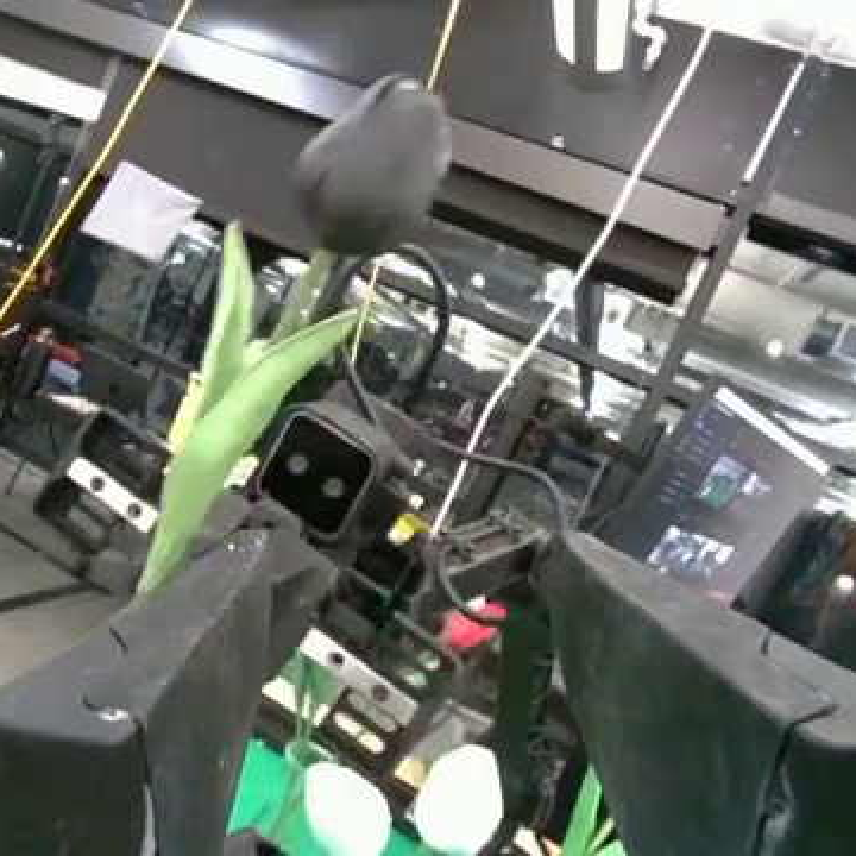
Vertical end effector aim correction toward the near-black tulip near (372, 165) (wrist cam)	Up.
the near-black tulip near (372, 165) along-axis offset from the jaw tips	3.9 in.
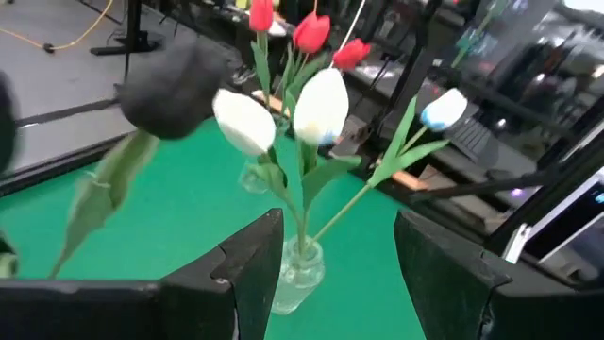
Vertical end effector aim correction toward the white tulip near (243, 118) (wrist cam)	Up.
the red tulip near (311, 32) along-axis offset from the jaw tips	12.6 in.
